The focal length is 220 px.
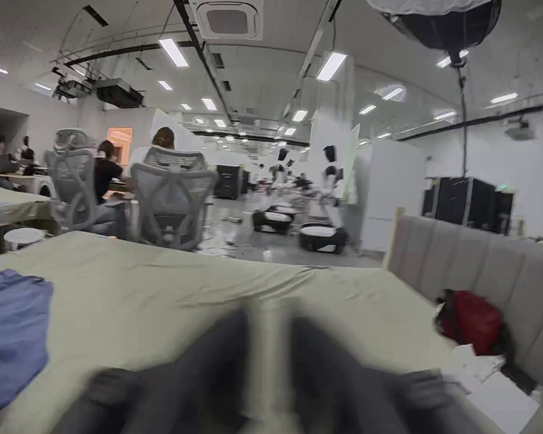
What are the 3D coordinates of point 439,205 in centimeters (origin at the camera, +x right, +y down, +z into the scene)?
(332.2, -18.4, 346.3)

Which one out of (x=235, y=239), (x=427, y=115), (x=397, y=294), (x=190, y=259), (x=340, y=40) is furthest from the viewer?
(x=427, y=115)

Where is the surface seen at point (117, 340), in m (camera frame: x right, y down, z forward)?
(-0.382, 0.316, 0.397)

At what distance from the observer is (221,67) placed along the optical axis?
19.956ft

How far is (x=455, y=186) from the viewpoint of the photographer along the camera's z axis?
301.7 centimetres

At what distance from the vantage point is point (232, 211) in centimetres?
561.3

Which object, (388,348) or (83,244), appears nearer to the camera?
(388,348)

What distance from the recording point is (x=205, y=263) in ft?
3.326

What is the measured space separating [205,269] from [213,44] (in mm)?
6824

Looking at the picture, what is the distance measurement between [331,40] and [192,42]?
353.7 cm

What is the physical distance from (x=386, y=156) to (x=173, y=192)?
2917 millimetres

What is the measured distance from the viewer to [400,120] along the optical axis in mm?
6553

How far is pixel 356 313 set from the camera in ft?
2.312

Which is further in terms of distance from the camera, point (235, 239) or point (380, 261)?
point (235, 239)

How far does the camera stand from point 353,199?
348.8cm

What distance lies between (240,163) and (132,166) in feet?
22.680

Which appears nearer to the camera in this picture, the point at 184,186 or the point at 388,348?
the point at 388,348

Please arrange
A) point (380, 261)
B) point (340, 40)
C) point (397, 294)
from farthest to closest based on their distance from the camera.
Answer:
point (340, 40)
point (380, 261)
point (397, 294)

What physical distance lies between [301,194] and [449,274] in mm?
3302

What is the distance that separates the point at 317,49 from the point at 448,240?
630.3 centimetres

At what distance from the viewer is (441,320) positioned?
548mm

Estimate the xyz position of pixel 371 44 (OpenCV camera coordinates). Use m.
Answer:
(2.589, -4.409, 3.995)

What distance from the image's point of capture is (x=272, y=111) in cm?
779.4
